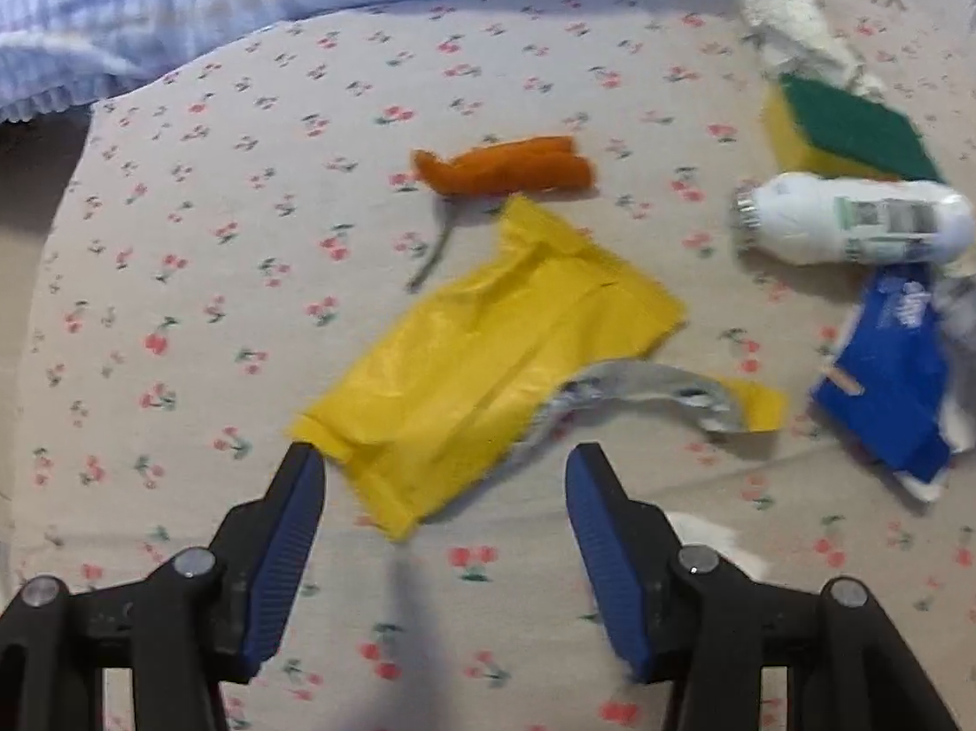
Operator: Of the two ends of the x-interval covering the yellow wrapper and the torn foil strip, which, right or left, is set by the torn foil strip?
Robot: right
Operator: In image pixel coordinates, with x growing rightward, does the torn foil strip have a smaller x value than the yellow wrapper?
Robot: no
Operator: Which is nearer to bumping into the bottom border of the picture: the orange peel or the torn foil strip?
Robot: the torn foil strip
